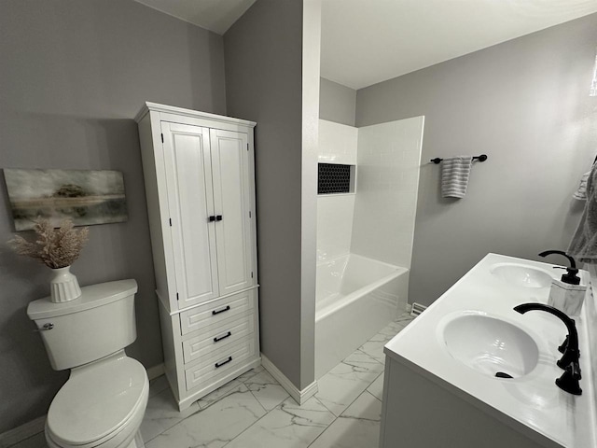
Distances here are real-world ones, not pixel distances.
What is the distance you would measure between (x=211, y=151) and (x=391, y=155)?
6.46ft

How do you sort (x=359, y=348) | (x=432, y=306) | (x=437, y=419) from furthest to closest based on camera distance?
(x=359, y=348) → (x=432, y=306) → (x=437, y=419)

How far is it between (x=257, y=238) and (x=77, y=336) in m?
1.17

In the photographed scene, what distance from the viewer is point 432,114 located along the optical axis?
7.59ft

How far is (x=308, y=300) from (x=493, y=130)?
207cm

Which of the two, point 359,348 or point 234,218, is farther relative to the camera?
point 359,348

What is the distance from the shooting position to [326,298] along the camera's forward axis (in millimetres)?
2771

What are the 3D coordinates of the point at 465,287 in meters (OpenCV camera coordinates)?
(0.95, 0.36, 1.35)

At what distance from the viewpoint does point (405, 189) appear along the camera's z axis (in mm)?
2570

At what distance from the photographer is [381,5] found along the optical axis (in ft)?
4.94

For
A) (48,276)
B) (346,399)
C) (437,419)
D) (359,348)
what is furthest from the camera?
(359,348)

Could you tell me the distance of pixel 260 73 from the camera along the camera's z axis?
157 centimetres

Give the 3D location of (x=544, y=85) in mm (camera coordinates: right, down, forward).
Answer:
(1800, -1015, 1734)

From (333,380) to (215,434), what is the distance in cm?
87

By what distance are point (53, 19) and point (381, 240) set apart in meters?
3.07

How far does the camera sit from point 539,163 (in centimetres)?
180

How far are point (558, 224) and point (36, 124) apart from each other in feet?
11.4

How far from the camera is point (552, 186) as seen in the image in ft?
5.80

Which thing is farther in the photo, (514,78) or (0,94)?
(514,78)

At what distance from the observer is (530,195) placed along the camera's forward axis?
1.87 meters

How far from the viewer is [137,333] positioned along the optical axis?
5.75ft

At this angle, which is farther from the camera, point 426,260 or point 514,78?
point 426,260

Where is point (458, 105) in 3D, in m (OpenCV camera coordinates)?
(1.45, -1.07, 2.15)
